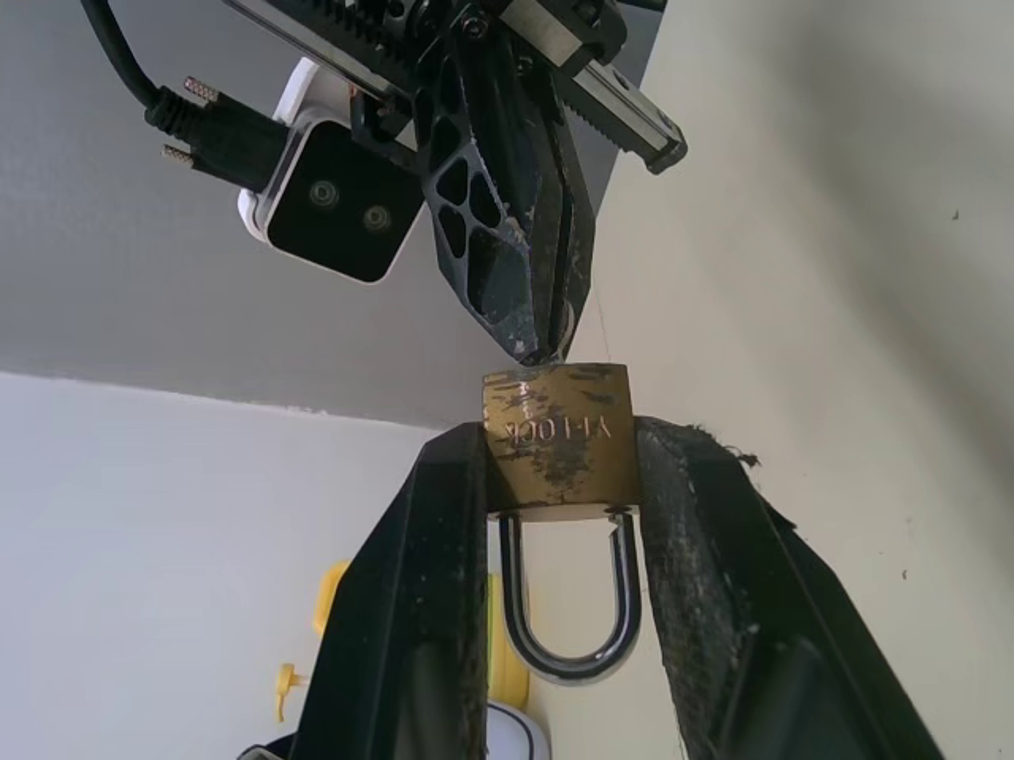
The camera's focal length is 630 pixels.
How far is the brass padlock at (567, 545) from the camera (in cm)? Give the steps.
True size: about 5.1 cm
Edge pixels: (556, 366), (577, 682)
Size in the image = sqrt((577 - 556)^2 + (682 - 366)^2) = 317 px
Depth = focal length * true size / size in the image = 630 * 5.1 / 317 = 10.1 cm
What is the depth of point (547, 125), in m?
0.113
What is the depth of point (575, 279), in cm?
10.9
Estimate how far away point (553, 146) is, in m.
0.112
